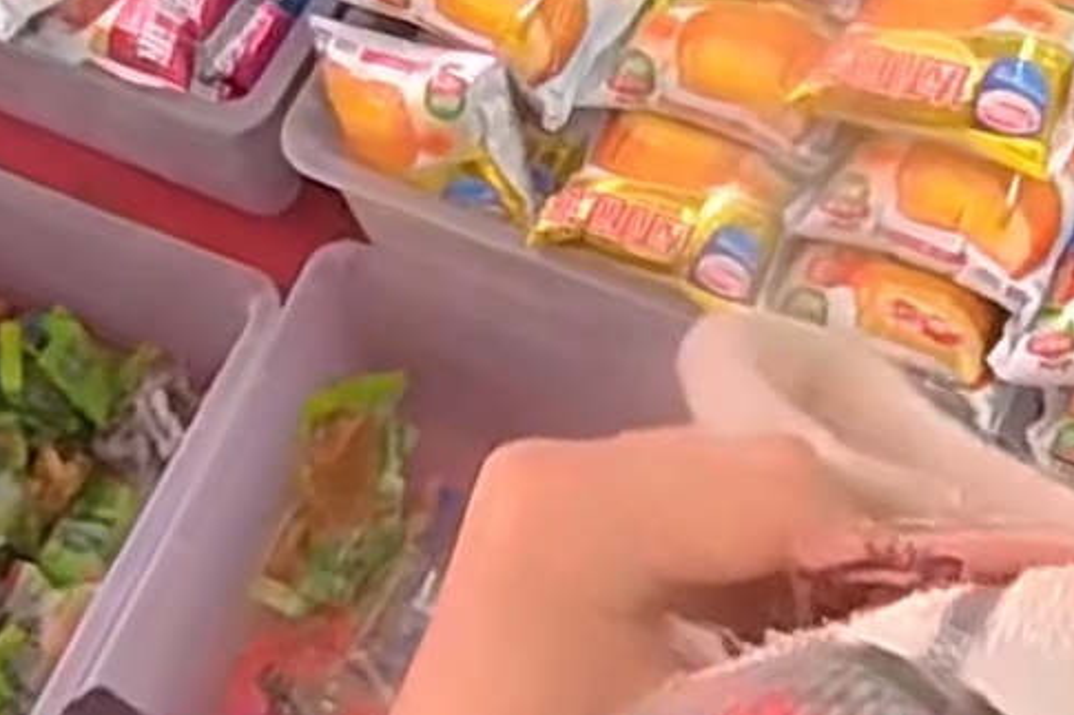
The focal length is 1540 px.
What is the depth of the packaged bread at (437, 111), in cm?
57.0
